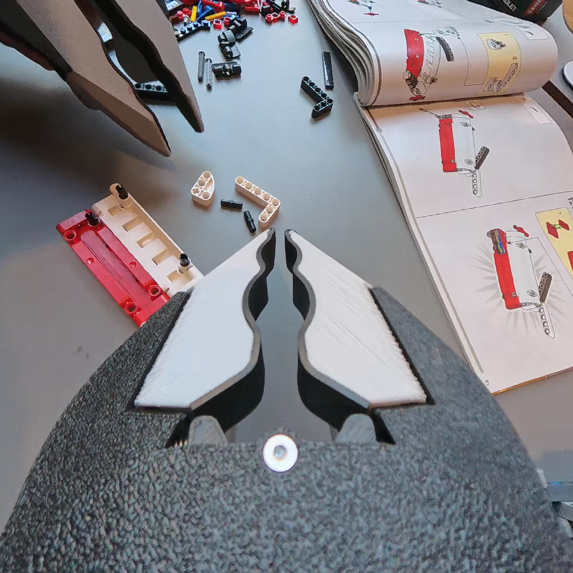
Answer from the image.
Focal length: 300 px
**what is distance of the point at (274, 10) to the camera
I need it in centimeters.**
28.9 cm or so.

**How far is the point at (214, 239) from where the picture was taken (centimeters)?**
I'd estimate 20.9 cm.

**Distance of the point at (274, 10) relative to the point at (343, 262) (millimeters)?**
Looks like 289 mm.

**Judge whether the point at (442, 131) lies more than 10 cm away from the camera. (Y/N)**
Y

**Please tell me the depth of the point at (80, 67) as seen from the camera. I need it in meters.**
Looks like 0.148 m.

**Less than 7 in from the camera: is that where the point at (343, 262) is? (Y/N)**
N

